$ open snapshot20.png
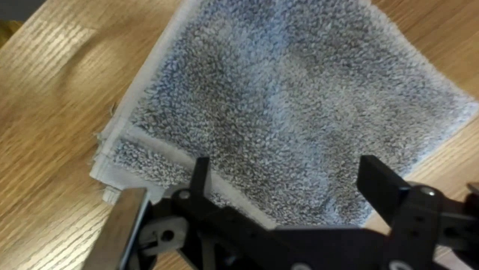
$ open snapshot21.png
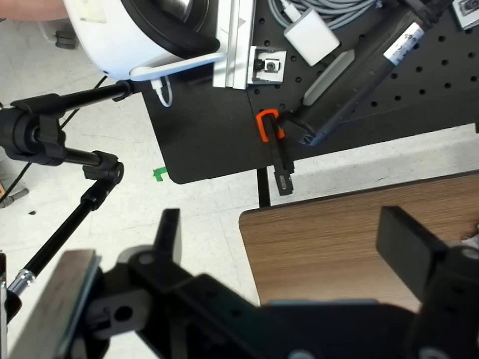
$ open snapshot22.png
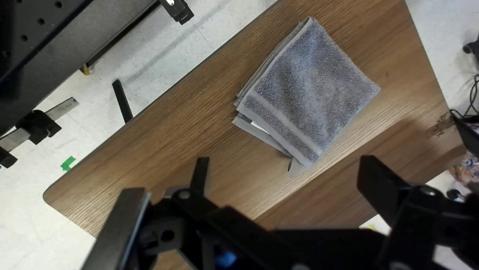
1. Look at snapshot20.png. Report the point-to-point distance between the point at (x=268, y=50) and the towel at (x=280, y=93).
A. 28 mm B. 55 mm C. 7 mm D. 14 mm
A
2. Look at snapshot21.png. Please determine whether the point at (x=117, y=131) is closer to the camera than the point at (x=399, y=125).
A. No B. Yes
A
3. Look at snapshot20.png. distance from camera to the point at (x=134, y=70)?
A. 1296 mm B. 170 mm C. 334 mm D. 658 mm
B
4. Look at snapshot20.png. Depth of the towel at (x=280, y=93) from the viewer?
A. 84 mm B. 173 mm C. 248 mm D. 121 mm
B
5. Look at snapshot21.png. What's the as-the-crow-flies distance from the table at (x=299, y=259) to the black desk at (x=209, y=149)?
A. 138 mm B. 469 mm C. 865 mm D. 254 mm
D
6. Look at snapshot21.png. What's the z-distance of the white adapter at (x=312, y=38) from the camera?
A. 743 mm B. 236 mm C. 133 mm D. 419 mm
D
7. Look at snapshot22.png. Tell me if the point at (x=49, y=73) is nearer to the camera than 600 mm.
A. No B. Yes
B
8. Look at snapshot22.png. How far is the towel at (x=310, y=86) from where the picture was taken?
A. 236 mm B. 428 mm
B
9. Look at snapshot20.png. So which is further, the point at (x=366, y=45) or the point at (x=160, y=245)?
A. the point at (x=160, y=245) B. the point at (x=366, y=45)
B
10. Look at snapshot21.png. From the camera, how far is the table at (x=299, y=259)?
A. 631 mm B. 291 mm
A
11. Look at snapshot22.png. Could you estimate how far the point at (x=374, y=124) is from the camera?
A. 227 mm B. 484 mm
B
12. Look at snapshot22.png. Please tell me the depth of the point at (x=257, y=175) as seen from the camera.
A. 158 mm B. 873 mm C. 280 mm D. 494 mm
D
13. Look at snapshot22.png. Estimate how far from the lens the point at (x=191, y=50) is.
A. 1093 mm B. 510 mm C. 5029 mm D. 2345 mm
A
